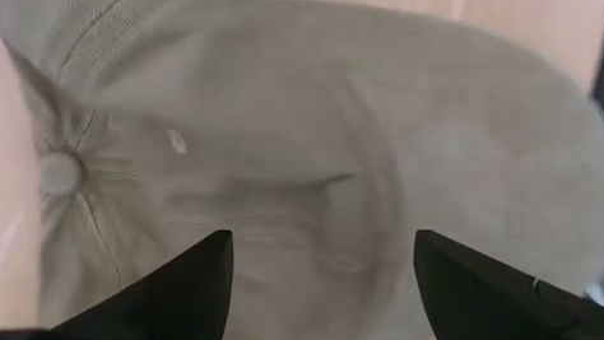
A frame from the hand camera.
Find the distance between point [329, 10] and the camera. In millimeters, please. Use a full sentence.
From where the picture was taken, point [329, 10] is about 157 millimeters away.
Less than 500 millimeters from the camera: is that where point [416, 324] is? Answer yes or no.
yes
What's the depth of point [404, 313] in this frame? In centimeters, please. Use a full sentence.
The depth of point [404, 313] is 19.5 centimeters.
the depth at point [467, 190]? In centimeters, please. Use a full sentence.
The z-distance from the camera to point [467, 190] is 18.3 centimeters.
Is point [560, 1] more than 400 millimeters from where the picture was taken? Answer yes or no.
no
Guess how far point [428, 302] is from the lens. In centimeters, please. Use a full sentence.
Looking through the camera, point [428, 302] is about 9.8 centimeters away.
